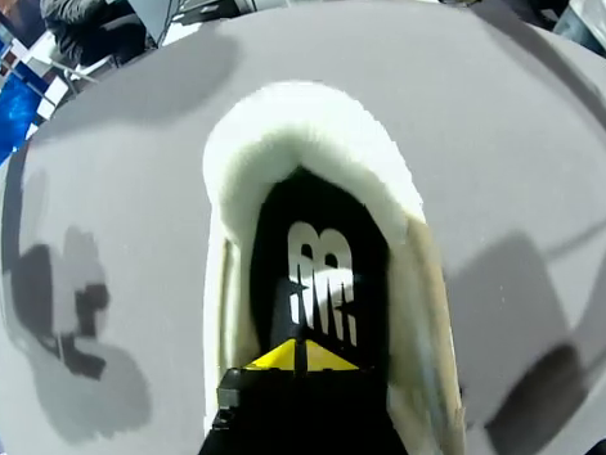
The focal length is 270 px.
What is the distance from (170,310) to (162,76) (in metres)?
0.237

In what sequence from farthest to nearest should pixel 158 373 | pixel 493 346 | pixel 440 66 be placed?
pixel 440 66
pixel 158 373
pixel 493 346

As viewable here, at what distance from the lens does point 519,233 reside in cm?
14.8

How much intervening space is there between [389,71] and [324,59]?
0.056m

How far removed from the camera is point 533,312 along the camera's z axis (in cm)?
13.2

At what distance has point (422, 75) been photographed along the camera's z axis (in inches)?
7.46

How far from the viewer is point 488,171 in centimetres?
16.2

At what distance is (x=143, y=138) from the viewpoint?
21.1cm

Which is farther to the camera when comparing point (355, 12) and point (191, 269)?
point (355, 12)

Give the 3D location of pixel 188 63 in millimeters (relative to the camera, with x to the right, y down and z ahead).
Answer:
(-121, -174, 231)

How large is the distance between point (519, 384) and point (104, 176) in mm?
386

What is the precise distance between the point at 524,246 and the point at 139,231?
28.7cm

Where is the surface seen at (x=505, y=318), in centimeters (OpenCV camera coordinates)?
(13.2, 5.8, 13.5)

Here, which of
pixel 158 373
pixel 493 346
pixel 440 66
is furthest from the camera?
pixel 440 66

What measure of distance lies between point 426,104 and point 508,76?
0.123m

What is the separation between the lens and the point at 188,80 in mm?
222

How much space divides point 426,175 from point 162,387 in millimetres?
239

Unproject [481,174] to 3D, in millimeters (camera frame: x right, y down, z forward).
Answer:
(127, -40, 162)

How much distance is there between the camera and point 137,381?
6.17 inches

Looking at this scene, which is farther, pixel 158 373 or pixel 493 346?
pixel 158 373

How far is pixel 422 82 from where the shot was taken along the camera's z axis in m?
0.187

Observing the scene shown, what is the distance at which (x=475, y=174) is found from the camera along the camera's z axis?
0.163 metres

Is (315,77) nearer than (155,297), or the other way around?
(155,297)
